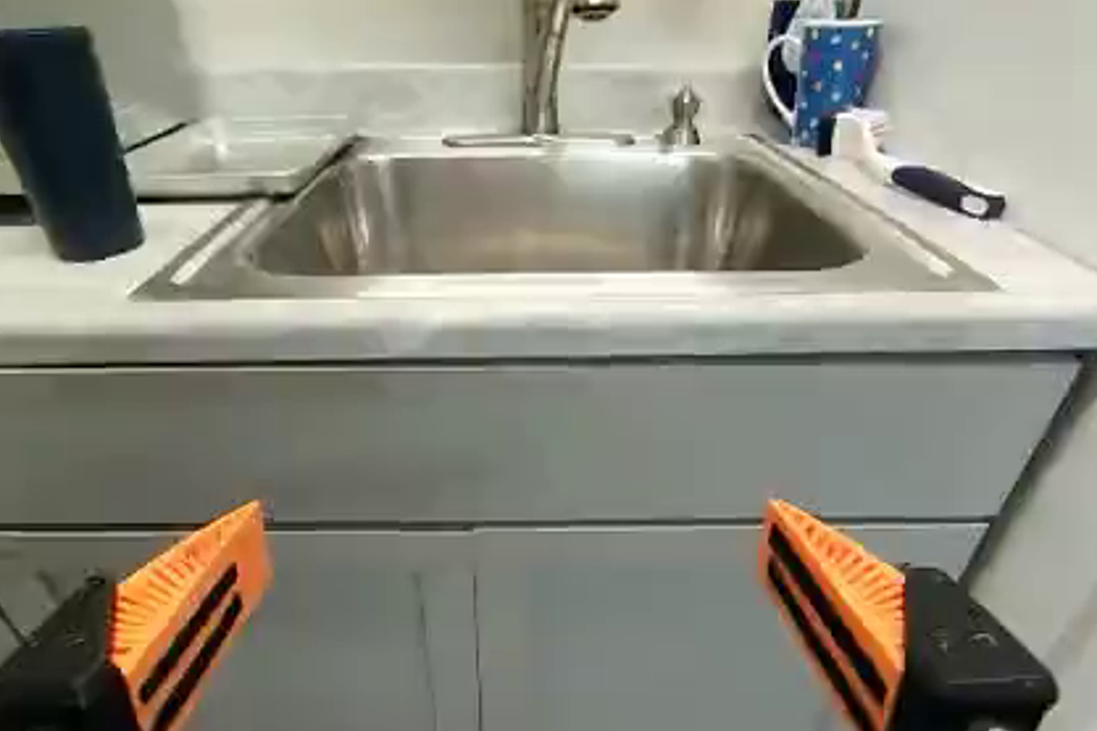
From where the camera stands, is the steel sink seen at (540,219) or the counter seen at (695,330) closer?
The counter.
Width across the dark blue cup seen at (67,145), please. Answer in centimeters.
8.4 centimeters.
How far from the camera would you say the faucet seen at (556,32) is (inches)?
29.3 inches.
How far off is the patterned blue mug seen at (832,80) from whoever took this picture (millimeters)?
770 millimeters.
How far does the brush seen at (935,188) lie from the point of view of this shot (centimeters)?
61.5 centimeters.
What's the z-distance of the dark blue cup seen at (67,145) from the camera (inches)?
18.9 inches.
